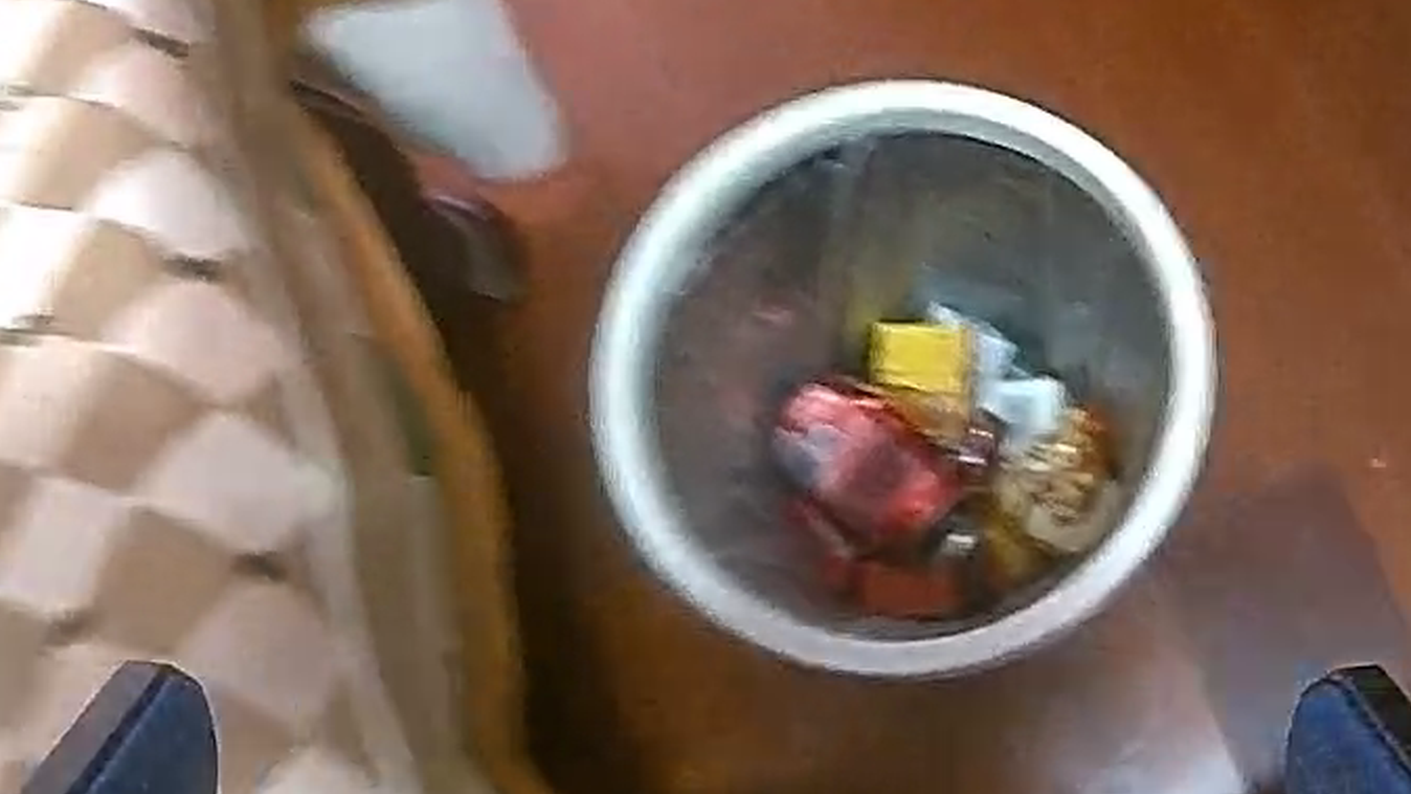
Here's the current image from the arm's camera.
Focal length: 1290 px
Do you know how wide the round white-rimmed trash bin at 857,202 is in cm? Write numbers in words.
Twenty-six centimetres
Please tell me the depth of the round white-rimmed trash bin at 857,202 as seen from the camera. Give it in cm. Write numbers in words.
Sixty-one centimetres
